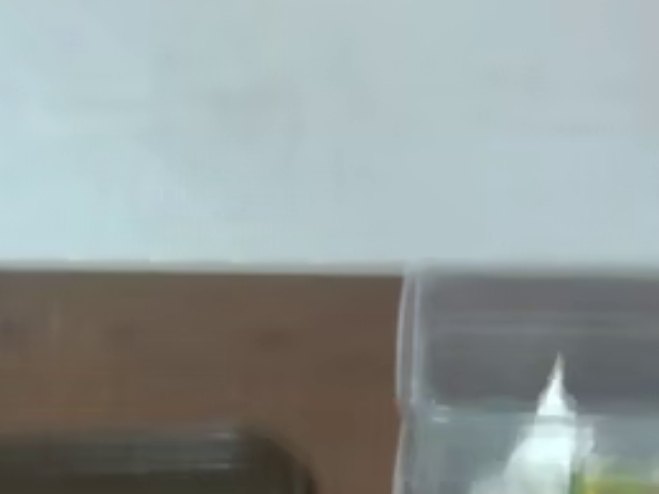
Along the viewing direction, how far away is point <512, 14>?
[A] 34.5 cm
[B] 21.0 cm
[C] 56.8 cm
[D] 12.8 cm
[C] 56.8 cm

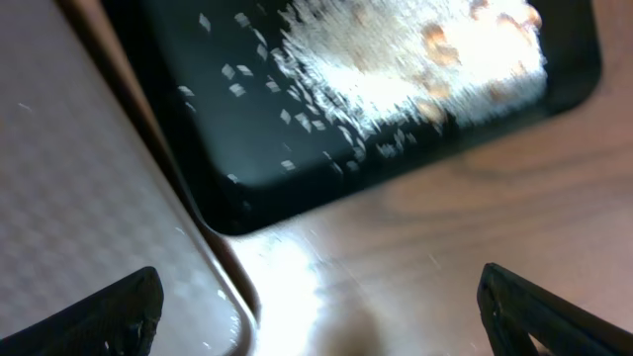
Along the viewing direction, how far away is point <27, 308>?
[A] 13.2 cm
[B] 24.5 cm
[B] 24.5 cm

